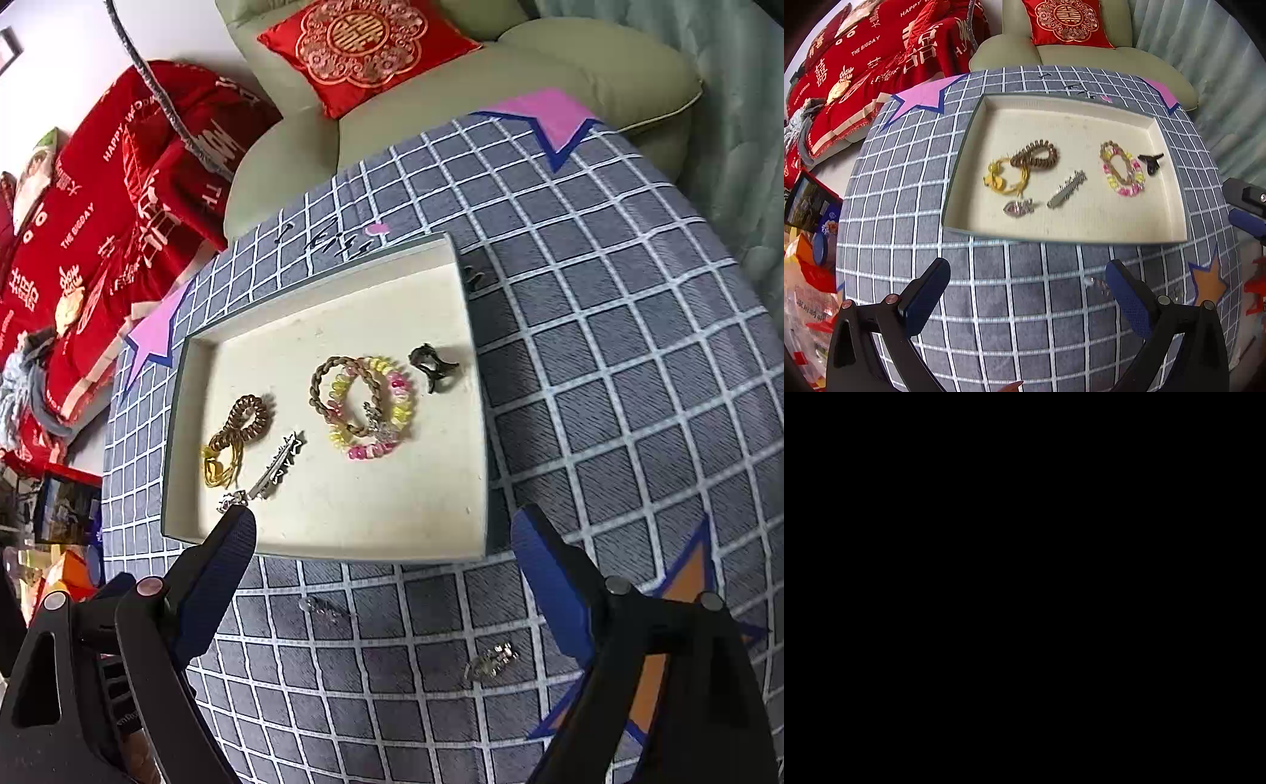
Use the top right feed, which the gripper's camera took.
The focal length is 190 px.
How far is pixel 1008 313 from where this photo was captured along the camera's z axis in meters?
0.172

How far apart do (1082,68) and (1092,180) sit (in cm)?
31.0

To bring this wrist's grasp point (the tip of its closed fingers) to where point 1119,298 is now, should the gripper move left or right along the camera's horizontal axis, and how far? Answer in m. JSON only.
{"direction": "right", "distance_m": 0.050}

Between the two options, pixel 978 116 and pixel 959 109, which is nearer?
pixel 978 116

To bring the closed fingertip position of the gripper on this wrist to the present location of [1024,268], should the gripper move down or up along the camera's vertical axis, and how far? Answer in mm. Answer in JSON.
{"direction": "down", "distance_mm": 30}

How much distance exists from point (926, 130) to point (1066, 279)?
1.005ft

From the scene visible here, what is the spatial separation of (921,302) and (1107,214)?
0.666 feet

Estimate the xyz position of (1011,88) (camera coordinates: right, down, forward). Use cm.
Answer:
(-3.0, -21.9, 29.5)

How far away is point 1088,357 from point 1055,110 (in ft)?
1.117

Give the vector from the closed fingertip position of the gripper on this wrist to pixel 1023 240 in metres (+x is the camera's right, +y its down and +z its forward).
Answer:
(-0.004, 0.000, 0.059)

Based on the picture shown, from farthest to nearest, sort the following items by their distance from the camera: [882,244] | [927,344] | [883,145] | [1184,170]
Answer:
[883,145], [1184,170], [882,244], [927,344]

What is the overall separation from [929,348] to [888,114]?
17.57 inches

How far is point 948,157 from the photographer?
240 millimetres

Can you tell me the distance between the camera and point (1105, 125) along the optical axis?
0.844ft

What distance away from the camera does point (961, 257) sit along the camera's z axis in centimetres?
19.2

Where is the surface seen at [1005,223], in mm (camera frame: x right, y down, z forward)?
(-24, 19, 204)

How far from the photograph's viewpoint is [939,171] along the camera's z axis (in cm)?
23.2

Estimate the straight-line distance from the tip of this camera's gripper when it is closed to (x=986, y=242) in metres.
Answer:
0.082

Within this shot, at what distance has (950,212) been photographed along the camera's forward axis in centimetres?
18.4

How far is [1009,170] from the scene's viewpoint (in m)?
0.227

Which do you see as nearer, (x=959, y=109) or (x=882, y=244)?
(x=882, y=244)

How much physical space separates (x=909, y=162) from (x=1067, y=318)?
30.0 cm

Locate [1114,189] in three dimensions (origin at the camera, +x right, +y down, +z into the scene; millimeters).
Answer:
(110, -21, 216)

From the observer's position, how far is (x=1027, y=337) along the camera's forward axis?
0.161 m

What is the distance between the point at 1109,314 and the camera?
167mm

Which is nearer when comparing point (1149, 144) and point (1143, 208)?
point (1143, 208)

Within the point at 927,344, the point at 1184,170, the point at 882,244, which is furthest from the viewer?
the point at 1184,170
